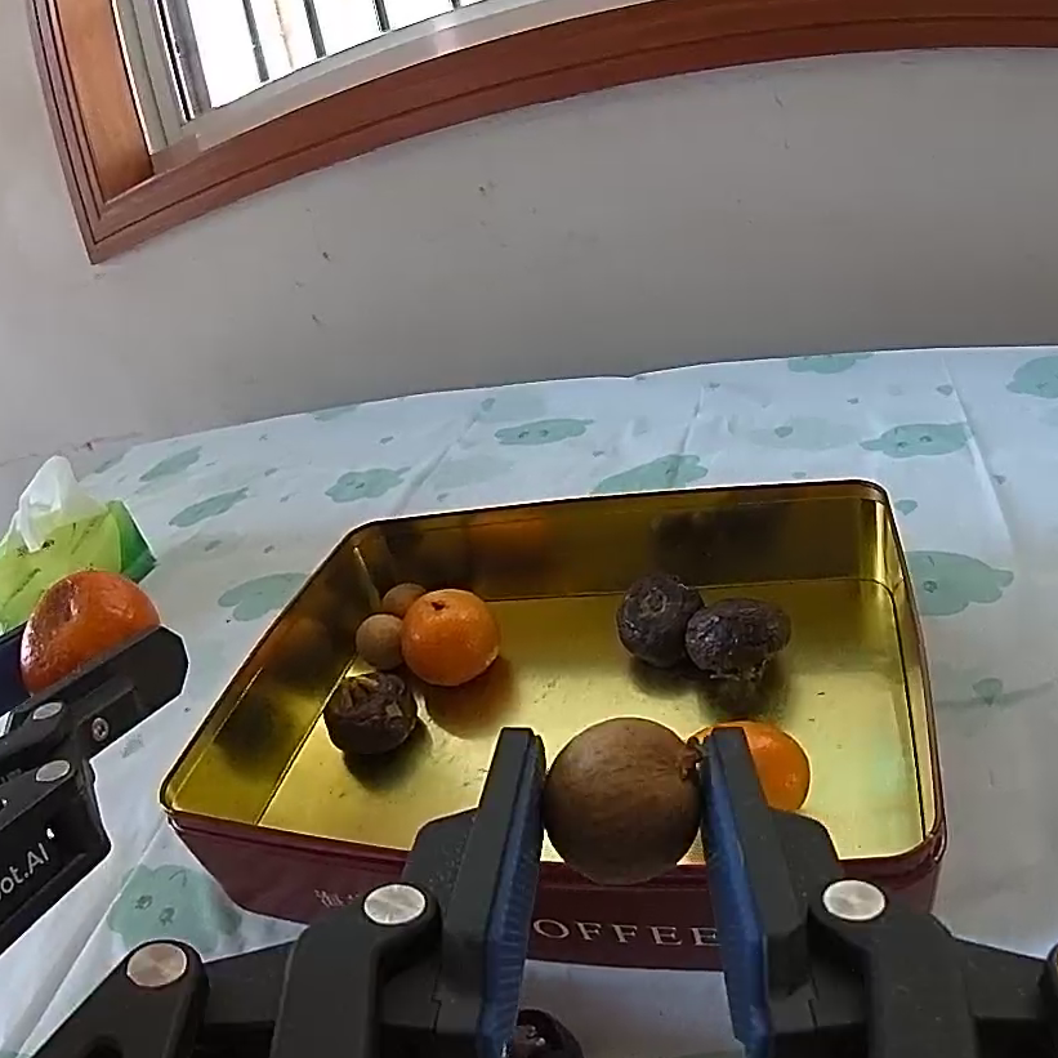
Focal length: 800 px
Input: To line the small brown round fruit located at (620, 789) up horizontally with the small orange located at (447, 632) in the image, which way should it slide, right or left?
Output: left
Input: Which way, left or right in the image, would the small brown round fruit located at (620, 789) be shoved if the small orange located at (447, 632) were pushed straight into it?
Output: right
